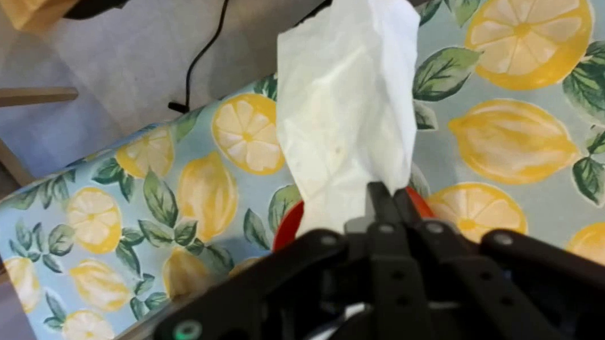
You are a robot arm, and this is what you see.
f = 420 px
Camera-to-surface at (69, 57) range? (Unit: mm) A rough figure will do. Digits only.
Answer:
1419
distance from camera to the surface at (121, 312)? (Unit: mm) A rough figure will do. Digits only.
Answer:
480
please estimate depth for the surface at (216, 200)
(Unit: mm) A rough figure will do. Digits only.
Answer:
406
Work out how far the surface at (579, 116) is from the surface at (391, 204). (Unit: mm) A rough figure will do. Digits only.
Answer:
218
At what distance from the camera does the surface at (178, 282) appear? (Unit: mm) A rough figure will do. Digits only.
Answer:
442
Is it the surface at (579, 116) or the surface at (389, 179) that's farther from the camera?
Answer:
surface at (579, 116)
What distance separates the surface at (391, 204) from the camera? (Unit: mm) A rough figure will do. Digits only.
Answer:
146
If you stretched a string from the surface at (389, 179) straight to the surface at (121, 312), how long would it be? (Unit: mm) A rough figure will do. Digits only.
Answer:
429
